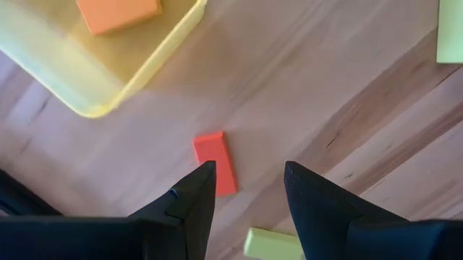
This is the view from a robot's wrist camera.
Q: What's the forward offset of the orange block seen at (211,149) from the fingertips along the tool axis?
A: about 0.108 meters
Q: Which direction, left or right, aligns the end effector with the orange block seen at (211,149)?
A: left
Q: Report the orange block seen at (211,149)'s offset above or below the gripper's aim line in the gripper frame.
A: down 0.036 meters
